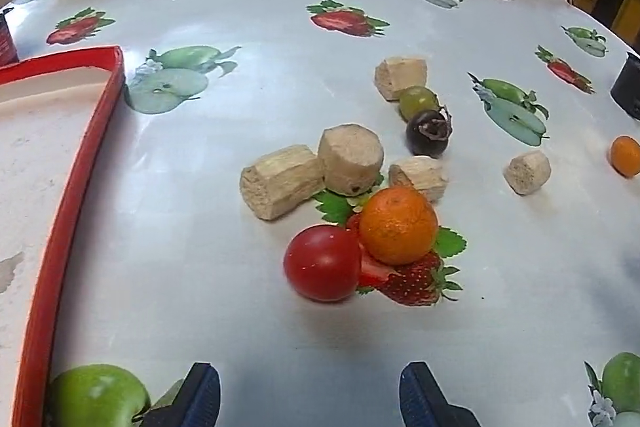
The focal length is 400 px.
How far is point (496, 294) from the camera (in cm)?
18.9
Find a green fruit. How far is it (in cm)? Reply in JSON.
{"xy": [625, 374], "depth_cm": 17.0}
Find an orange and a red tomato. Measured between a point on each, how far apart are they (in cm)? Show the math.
Orange: at (399, 223), depth ≈ 17.1 cm
Red tomato: at (323, 256), depth ≈ 16.0 cm
Difference in the image plane ≈ 3.7 cm
Depth difference = 17.1 − 16.0 = 1.1 cm
Total distance = √(difference in the image plane² + depth difference²) = √(3.7² + 1.1²) = 3.9 cm
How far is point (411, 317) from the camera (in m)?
0.178
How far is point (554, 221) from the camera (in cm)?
22.2
